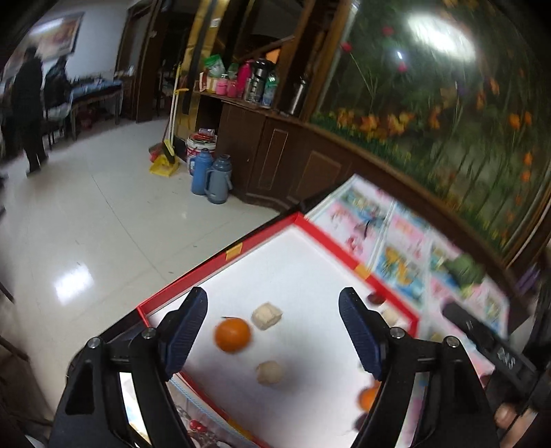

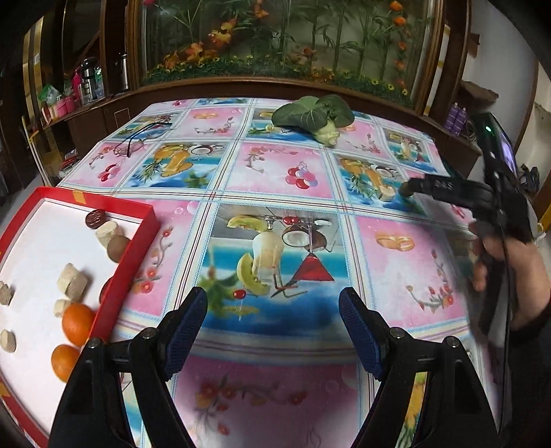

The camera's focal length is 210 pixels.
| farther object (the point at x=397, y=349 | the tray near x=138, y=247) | The tray near x=138, y=247 |
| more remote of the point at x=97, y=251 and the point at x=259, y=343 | The point at x=97, y=251 |
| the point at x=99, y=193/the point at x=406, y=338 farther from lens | The point at x=99, y=193 |
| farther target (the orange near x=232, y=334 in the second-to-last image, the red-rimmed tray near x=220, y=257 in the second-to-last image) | The red-rimmed tray |
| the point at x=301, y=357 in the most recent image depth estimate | 13 centimetres |
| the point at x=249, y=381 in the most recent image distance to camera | 11 centimetres |
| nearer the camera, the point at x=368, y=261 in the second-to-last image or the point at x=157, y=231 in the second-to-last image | The point at x=368, y=261 in the second-to-last image |
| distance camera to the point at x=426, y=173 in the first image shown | 105 centimetres |
